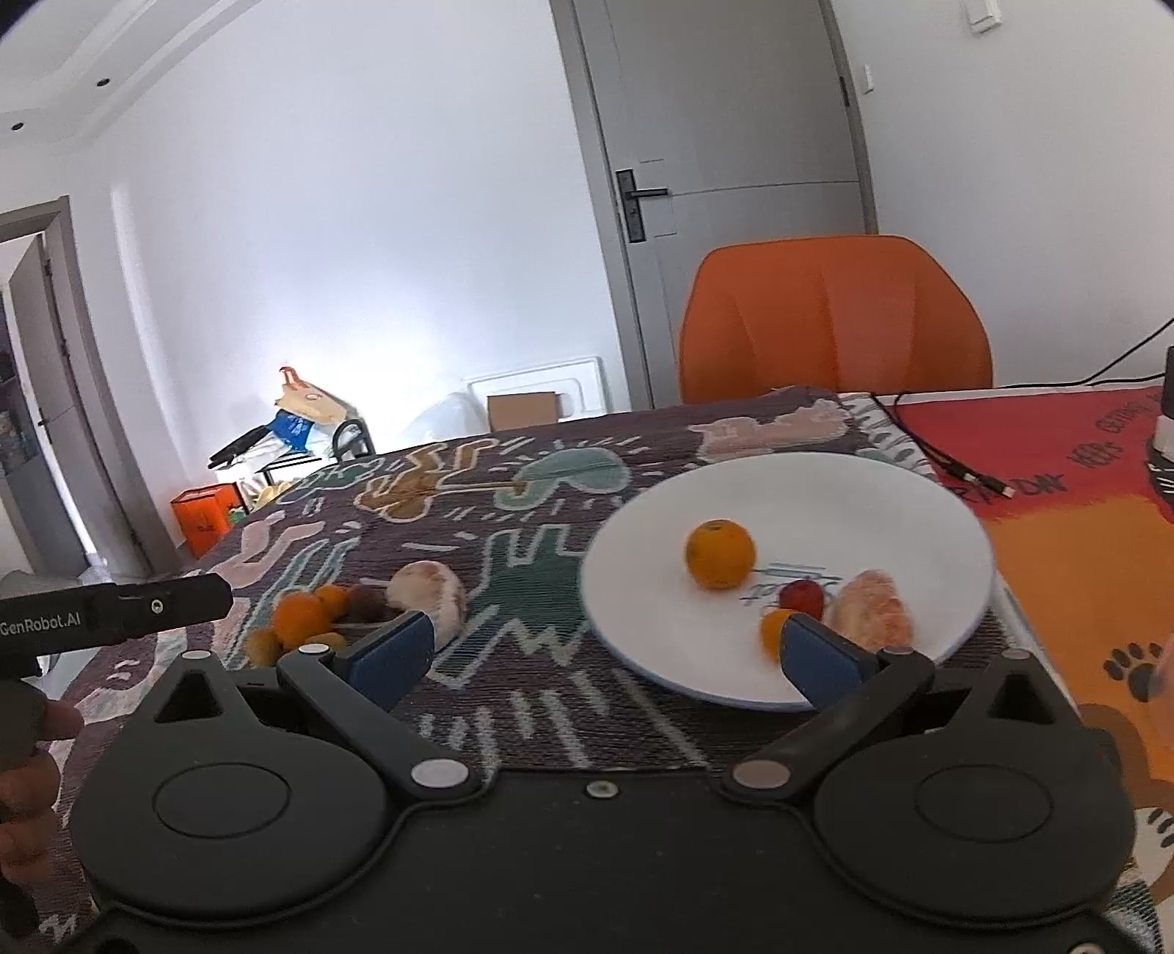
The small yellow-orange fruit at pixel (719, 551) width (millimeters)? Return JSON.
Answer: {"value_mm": 37}
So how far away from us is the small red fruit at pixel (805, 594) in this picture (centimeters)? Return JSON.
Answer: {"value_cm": 24.1}
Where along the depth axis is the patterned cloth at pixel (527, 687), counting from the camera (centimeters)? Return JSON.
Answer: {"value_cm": 25.0}
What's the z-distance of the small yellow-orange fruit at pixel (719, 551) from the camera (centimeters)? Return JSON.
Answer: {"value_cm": 27.5}
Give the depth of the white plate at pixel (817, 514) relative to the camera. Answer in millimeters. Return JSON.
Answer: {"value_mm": 312}
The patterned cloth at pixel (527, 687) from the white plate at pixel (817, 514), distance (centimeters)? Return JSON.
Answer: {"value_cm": 19.3}
